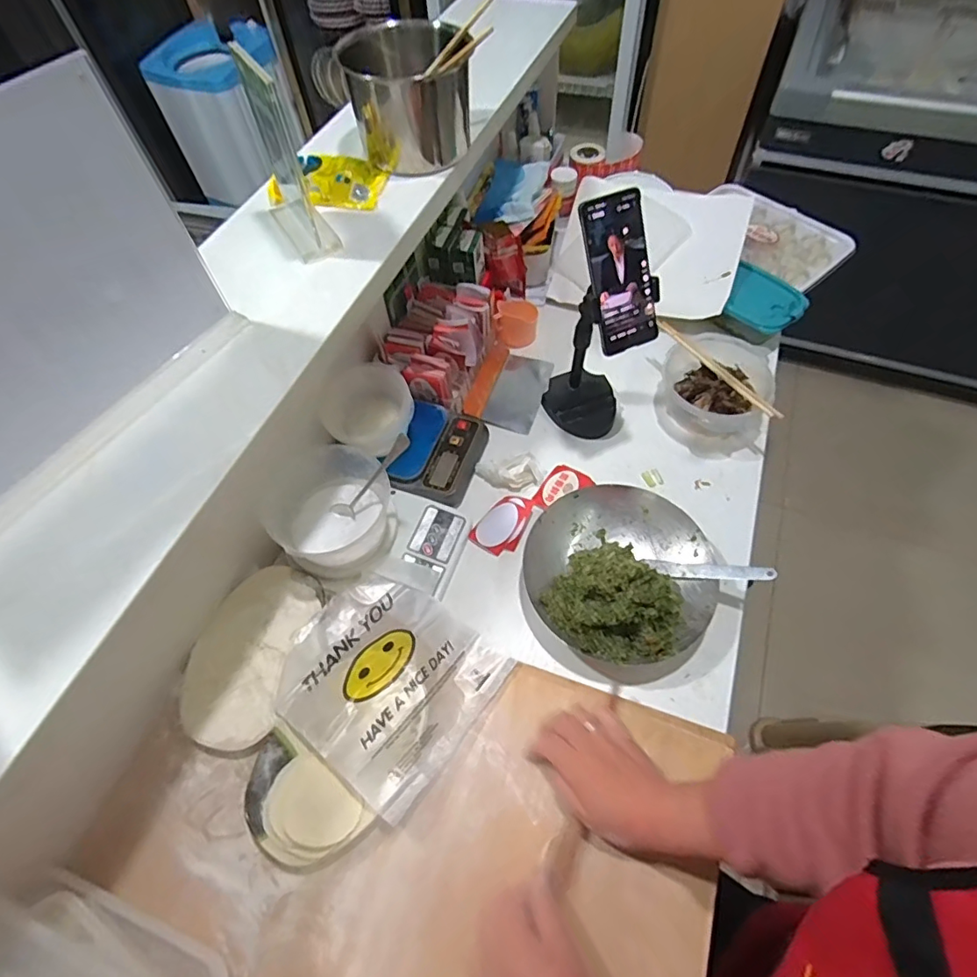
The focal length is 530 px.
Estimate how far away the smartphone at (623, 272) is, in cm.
58.2
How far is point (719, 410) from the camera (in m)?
0.728
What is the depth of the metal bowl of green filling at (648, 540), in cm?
62.6
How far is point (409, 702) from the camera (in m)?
0.543
